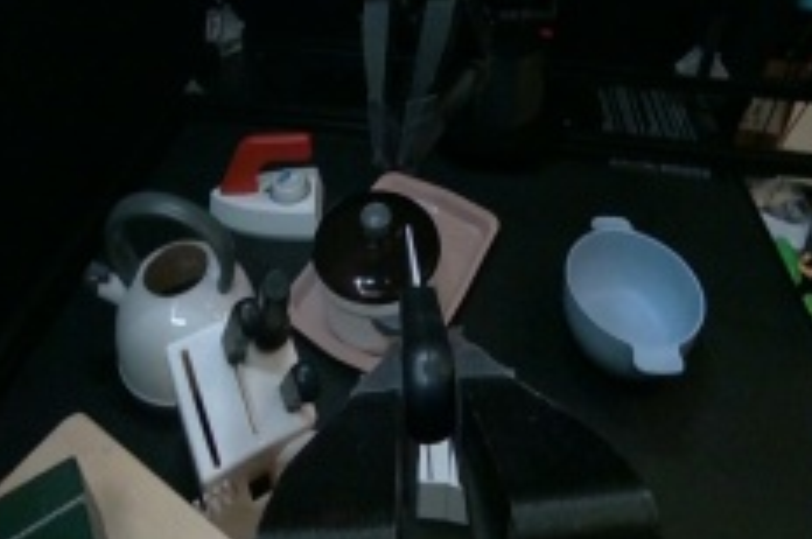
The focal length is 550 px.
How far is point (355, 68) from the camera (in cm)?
75.0
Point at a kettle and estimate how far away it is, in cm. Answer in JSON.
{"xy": [173, 302], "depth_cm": 40.8}
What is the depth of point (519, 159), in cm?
61.3
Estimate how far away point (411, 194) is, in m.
0.581
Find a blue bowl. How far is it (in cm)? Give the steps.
Location: (631, 295)
Edge pixels: (595, 357), (667, 245)
Size in pixels = √((667 − 595)² + (357 − 245)²) = 133 px
Physical size ≈ 11.4 cm
Depth = focal length × physical size / size in pixels = 550 × 11.4 / 133 = 47.1 cm
